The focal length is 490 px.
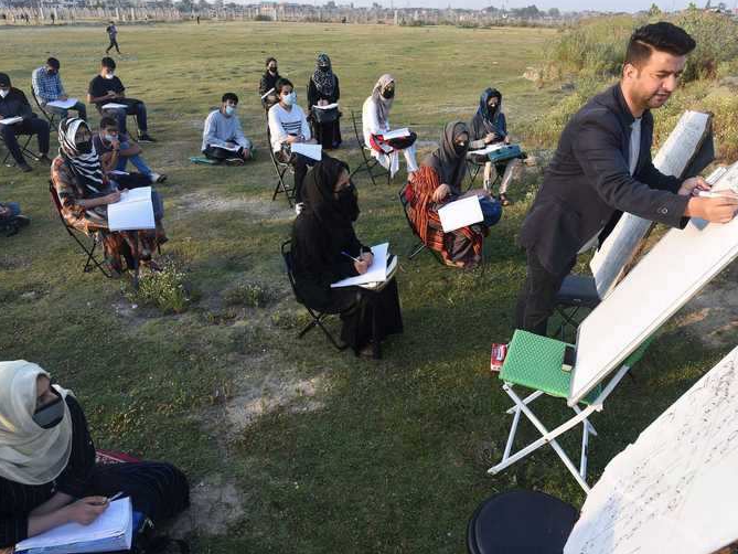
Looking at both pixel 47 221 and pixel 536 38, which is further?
pixel 536 38

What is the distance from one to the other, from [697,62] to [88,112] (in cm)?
1596

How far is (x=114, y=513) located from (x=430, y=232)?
13.7ft

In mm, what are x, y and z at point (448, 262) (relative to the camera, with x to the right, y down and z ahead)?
(931, -175, 5755)

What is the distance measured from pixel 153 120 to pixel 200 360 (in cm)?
1090

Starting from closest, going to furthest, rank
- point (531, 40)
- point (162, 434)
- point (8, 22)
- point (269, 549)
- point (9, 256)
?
point (269, 549)
point (162, 434)
point (9, 256)
point (531, 40)
point (8, 22)

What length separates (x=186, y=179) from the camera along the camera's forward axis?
9054 millimetres

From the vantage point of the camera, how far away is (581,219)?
117 inches

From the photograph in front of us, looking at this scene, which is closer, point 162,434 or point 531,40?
point 162,434

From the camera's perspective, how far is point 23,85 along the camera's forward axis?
726 inches

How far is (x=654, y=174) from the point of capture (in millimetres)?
3031

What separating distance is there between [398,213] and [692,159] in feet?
13.0

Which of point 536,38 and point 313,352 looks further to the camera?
point 536,38

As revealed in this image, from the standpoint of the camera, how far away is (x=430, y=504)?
3.17 meters

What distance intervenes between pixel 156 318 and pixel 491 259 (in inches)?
152

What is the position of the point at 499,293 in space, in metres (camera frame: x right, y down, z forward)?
(1.41, 0.17, 5.30)

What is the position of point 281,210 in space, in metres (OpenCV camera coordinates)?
(-1.37, -1.05, 7.69)

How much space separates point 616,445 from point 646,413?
0.44 metres

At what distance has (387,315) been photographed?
446 centimetres

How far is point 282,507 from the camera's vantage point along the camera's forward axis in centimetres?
318

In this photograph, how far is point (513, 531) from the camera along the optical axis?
6.82 feet

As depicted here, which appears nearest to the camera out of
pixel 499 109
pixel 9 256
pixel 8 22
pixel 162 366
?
pixel 162 366

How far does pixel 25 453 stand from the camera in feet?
7.47
